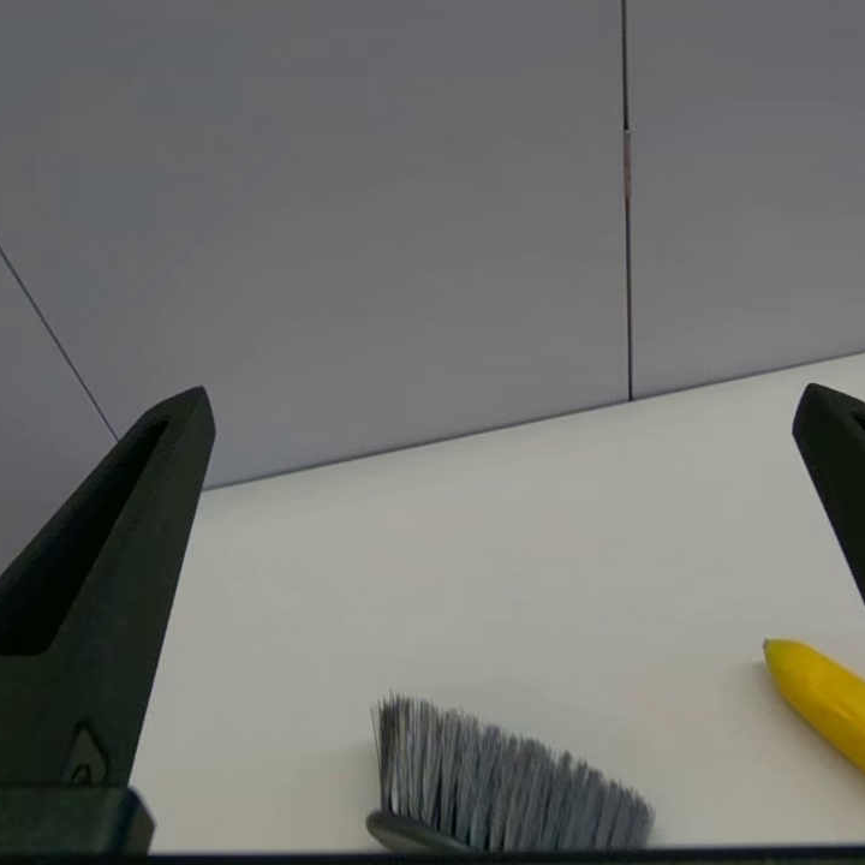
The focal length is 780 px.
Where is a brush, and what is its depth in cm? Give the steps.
Pixel: (484, 794)
Endpoints: (379, 772), (631, 789)
Span in pixels = sqrt((631 - 379)^2 + (789 - 772)^2) = 253 px
Actual span: about 12.7 cm
Distance from the camera = focal length * actual span / span in pixels = 780 * 12.7 / 253 = 39.2 cm
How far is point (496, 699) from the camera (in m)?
0.46
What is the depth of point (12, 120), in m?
0.44
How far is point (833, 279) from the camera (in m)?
0.58
